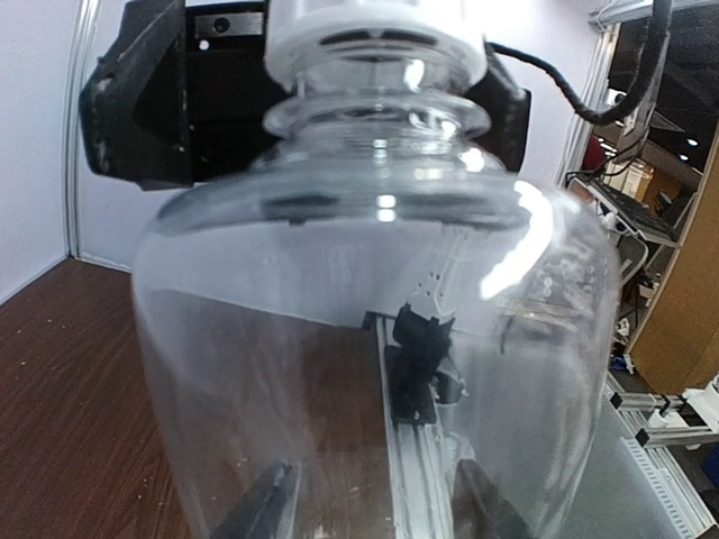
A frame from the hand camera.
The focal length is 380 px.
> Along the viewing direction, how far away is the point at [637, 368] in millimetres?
2363 mm
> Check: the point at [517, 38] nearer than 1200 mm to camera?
yes
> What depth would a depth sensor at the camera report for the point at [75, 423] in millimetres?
343 mm
